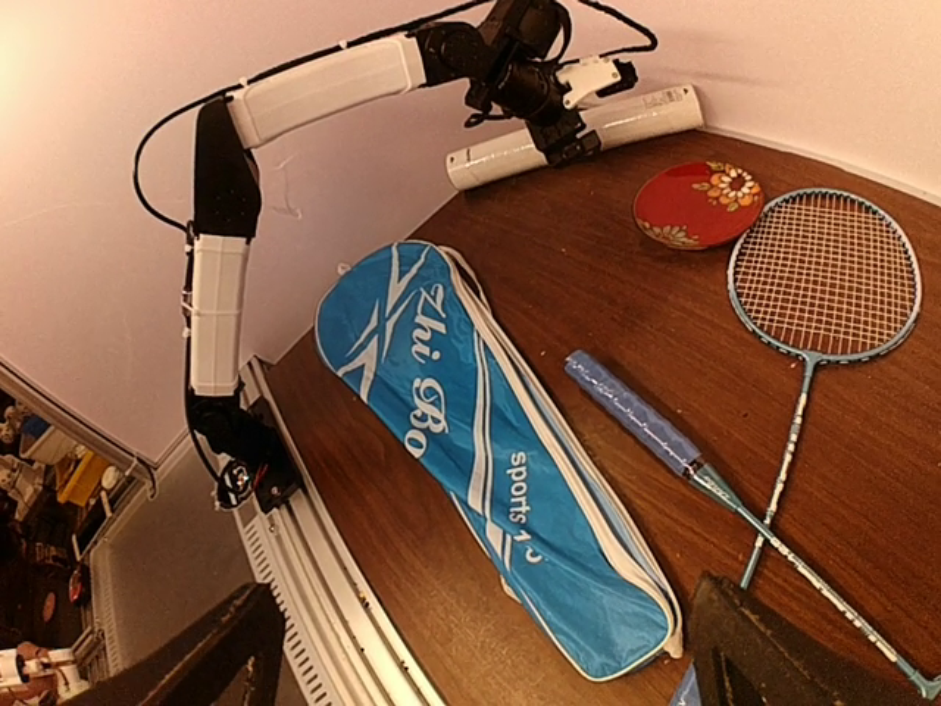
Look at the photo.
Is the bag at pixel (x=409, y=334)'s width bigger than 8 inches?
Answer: no
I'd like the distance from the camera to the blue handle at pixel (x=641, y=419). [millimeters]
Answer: 392
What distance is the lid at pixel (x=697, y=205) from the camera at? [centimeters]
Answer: 53.2
